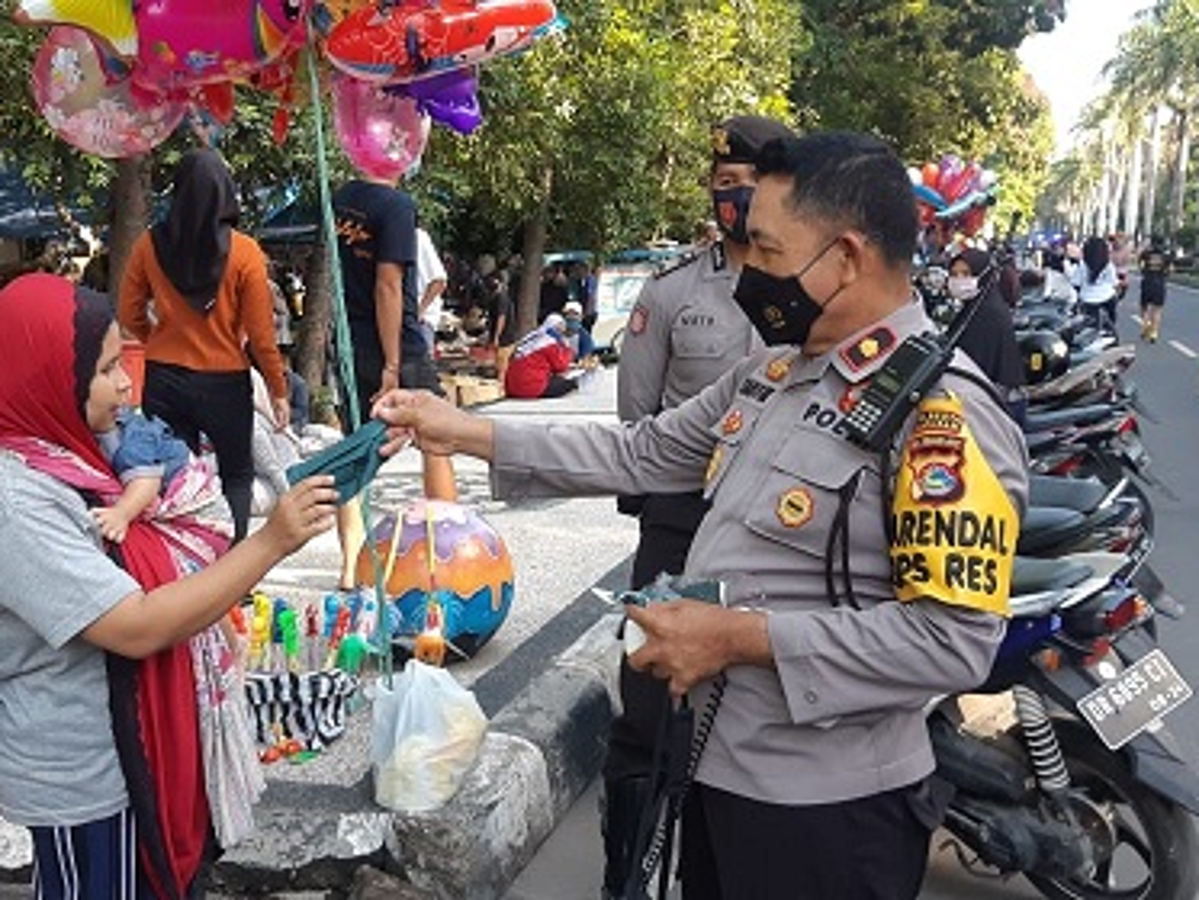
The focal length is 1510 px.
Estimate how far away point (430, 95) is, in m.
4.395
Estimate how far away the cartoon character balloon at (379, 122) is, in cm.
448.0
